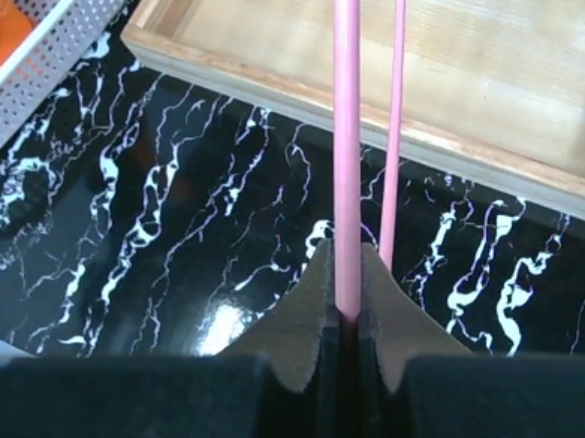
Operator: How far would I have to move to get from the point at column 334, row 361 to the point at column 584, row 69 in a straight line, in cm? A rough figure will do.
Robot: approx 52 centimetres
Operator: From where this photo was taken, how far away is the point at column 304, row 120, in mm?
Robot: Estimated at 543 millimetres.
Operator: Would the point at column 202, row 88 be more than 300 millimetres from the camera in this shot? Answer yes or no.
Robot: yes
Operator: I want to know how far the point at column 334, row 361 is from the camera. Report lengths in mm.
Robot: 80 millimetres.
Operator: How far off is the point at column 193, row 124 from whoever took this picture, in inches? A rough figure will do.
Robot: It's about 22 inches away.
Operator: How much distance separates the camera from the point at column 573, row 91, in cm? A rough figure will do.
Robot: 50 centimetres.
